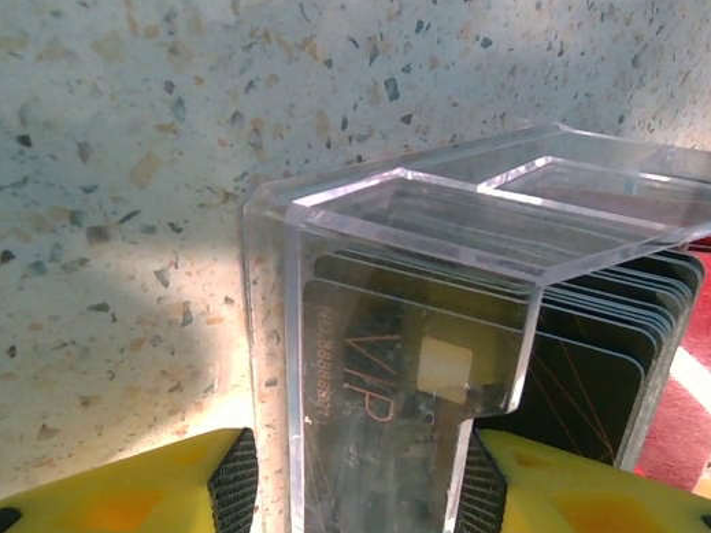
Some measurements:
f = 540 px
Distance of the surface at <267, 67> from the lens?
A. 3 inches B. 2 inches
A

Out of the surface at <107, 174> and the surface at <606, 52>, which one is the farther away?
A. the surface at <606, 52> B. the surface at <107, 174>
A

Which has the lower depth value, the surface at <158, 115> or the surface at <681, 69>?
A. the surface at <158, 115> B. the surface at <681, 69>
A

